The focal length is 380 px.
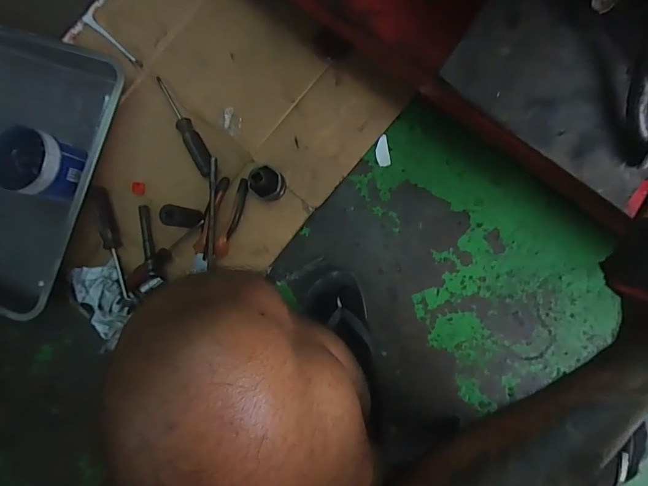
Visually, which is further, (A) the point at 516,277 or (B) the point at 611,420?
(A) the point at 516,277

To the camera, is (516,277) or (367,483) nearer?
(367,483)

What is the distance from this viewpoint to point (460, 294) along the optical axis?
1.953 feet

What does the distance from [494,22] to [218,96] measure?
417 millimetres

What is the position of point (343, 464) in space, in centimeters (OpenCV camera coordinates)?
(1.2, 13.2, 22.8)

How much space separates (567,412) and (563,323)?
13.99 inches

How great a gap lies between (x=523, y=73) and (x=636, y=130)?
0.131 m

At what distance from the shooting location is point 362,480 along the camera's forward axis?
0.252 meters

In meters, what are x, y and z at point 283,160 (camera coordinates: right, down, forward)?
(-0.065, -0.134, 0.620)

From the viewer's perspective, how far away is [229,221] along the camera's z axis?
0.621 m

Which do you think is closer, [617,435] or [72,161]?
[617,435]

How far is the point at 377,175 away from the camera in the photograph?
61.4cm

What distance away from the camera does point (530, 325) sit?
58.3 centimetres

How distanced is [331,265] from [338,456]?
398mm

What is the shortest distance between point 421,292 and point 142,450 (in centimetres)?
49.2

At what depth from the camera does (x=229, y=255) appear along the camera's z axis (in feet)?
2.051

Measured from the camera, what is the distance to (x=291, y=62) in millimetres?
613

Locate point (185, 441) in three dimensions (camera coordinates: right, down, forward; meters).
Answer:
(-0.059, 0.085, 0.164)

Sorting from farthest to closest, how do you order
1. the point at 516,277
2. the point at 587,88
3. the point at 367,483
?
1. the point at 516,277
2. the point at 587,88
3. the point at 367,483

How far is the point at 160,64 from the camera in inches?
25.38

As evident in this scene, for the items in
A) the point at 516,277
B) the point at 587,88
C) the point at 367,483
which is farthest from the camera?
the point at 516,277

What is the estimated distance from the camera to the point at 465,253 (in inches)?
23.50

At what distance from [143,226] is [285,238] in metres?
0.234
